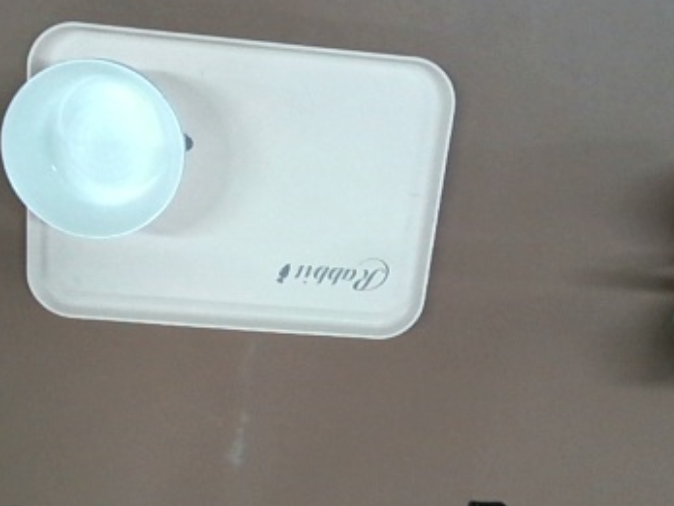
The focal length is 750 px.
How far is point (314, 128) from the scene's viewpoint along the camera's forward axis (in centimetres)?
55.5

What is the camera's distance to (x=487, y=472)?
0.667 metres

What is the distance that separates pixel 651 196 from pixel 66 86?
1.476ft

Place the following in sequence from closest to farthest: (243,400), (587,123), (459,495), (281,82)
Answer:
(281,82)
(587,123)
(243,400)
(459,495)

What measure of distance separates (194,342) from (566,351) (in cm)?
30.8

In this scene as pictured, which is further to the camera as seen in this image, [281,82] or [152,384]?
[152,384]

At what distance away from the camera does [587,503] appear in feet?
2.258

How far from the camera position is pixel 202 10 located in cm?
52.2

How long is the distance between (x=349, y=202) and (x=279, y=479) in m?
0.250

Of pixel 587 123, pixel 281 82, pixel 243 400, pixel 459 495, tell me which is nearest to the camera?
pixel 281 82

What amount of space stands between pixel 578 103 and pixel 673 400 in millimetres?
278

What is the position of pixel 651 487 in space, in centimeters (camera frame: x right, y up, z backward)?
(28.1, -21.0, -69.1)

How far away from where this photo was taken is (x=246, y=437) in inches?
24.78

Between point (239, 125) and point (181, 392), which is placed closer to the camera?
point (239, 125)

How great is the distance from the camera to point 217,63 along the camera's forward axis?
532 mm

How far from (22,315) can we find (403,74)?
0.346 m

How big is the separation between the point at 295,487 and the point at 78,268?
26.3 centimetres

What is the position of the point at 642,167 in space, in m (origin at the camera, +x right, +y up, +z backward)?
(0.237, 0.067, -0.597)

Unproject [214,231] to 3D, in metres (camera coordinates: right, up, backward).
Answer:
(-0.095, 0.017, -0.570)

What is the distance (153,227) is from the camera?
0.563m

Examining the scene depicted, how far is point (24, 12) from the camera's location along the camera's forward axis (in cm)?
50.8

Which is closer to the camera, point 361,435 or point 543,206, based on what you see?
point 543,206

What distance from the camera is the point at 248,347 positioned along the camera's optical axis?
60.5 centimetres
